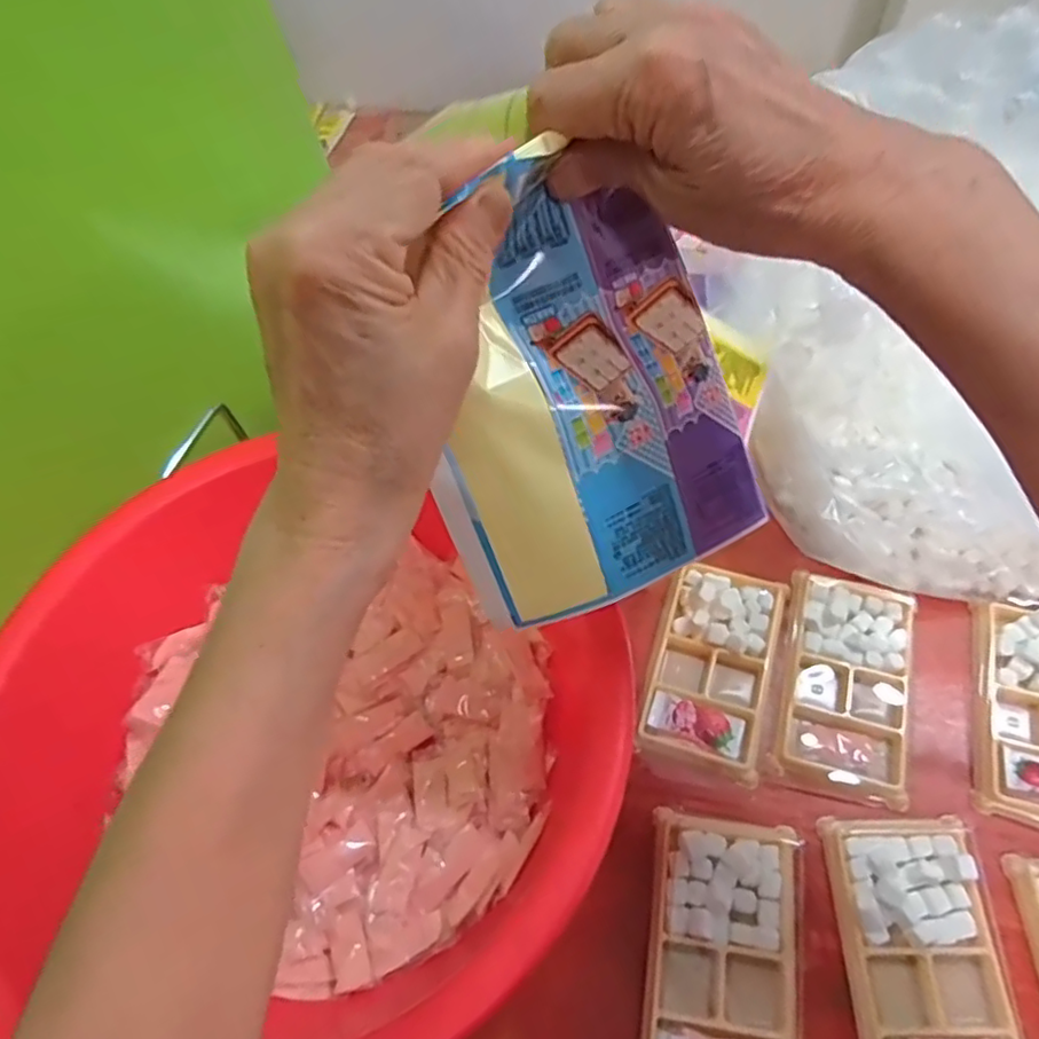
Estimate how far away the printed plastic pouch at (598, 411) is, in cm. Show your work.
Edges: (490, 168), (631, 593)
Physical size ~ 16.8 cm
Size in pixels = sqrt((631 - 490)**2 + (593 - 168)**2) = 448 px
Focal length ~ 670 px
Distance from the camera = focal length * physical size / size in pixels = 670 * 16.8 / 448 = 25.1 cm
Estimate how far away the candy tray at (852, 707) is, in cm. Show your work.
Edges: (863, 584), (837, 797)
Physical size ~ 13.5 cm
Size in pixels = sqrt((863 - 837)**2 + (797 - 584)**2) = 215 px
Distance from the camera = focal length * physical size / size in pixels = 670 * 13.5 / 215 = 42.1 cm
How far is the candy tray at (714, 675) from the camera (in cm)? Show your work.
Edges: (725, 569), (690, 780)
Physical size ~ 13.7 cm
Size in pixels = sqrt((725 - 690)**2 + (780 - 569)**2) = 214 px
Distance from the camera = focal length * physical size / size in pixels = 670 * 13.7 / 214 = 42.9 cm
